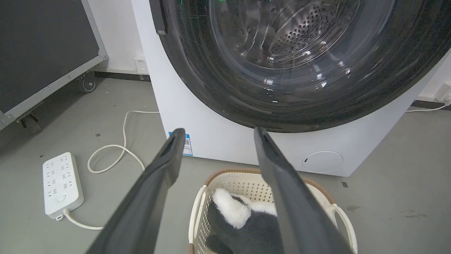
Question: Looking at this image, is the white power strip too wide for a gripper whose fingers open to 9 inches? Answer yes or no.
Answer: No.

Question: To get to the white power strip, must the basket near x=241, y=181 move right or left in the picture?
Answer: Left.

